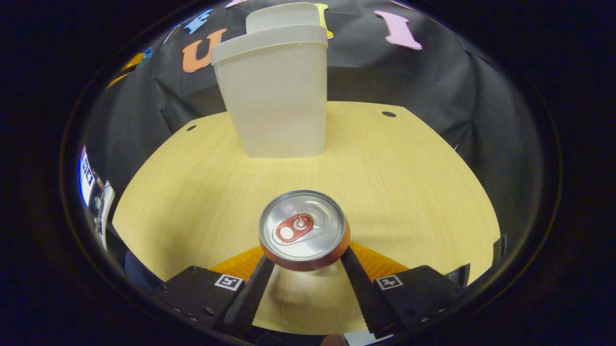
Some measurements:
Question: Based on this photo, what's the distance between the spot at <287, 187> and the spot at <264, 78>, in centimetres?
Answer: about 20.4cm

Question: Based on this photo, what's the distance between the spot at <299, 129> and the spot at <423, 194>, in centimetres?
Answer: about 25.9cm

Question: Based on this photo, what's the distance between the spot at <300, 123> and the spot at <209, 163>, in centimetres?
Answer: about 24.7cm

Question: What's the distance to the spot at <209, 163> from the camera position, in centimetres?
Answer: about 31.6cm

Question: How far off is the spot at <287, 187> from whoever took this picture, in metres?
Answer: about 0.251m

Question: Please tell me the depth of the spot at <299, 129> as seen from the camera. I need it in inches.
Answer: about 10.1in

